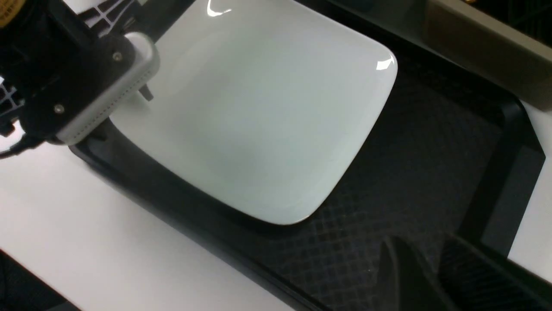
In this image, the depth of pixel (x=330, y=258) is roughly 0.360 m.
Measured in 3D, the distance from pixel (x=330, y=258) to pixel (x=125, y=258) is 0.186 m.
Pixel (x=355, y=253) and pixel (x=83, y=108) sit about 0.254 m from each other.
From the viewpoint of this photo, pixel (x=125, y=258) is 0.354 m away.
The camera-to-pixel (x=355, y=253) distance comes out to 0.364 m.
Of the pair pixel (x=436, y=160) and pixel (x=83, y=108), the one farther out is pixel (x=436, y=160).
